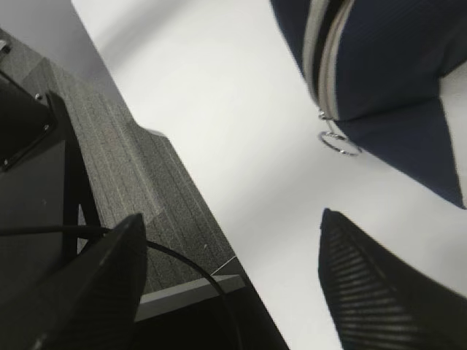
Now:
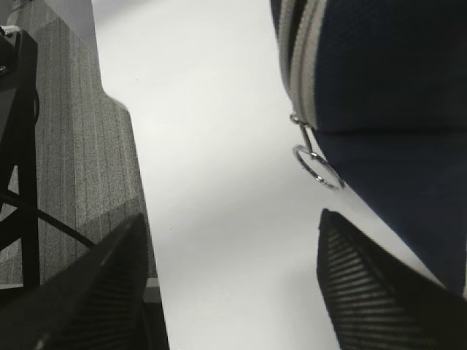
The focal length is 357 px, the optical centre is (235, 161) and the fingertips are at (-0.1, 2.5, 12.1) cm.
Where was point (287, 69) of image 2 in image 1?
[314, 83]
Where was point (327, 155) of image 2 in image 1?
[348, 135]
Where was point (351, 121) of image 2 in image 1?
[364, 110]
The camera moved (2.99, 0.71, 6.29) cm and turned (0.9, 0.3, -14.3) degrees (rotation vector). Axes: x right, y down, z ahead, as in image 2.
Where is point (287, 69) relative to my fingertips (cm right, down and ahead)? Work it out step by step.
Match in image 1: (314, 83)
Lens distortion: small
Corrected for the turn = (314, 83) rotated by (-0.9, -0.3, 14.3) degrees = (328, 110)
Shift in x = 328 - 287 = 41 px
Pixels from centre = 328 - 235 = 93 px
Depth = (focal length * move right - pixels from centre * move ahead) / shift = (357 * 2.99 - 93 * 6.29) / 41 = (1067.43 - 584.97) / 41 = 482.46 / 41 = 11.8 cm
Right of the camera = (x - centre x) * depth / focal length = (287 - 235) * 11.8 / 357 = 1.7 cm
Down from the camera = (y - centre y) * depth / focal length = (69 - 161) * 11.8 / 357 = -3.0 cm
Offset = (right, down, depth) - fingertips = (1.7, -3.0, 11.8) - (-0.1, 2.5, 12.1) = (1.8, -5.5, -0.3) cm
Is that point where the fingertips would close? no
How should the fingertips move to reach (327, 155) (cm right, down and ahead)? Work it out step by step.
Match in image 1: (348, 135)
Lens distortion: small
Corrected for the turn = (348, 135) rotated by (-0.9, -0.3, 14.3) degrees = (348, 169)
Shift in x = 348 - 327 = 21 px
Pixels from centre = 348 - 235 = 113 px
Depth = (focal length * move right - pixels from centre * move ahead) / shift = (357 * 2.99 - 113 * 6.29) / 21 = (1067.43 - 710.77) / 21 = 356.66 / 21 = 17.0 cm
Right of the camera = (x - centre x) * depth / focal length = (327 - 235) * 17.0 / 357 = 4.4 cm
Down from the camera = (y - centre y) * depth / focal length = (155 - 161) * 17.0 / 357 = -0.3 cm
Offset = (right, down, depth) - fingertips = (4.4, -0.3, 17.0) - (-0.1, 2.5, 12.1) = (4.5, -2.8, 4.9) cm
Is that point where the fingertips would close? no
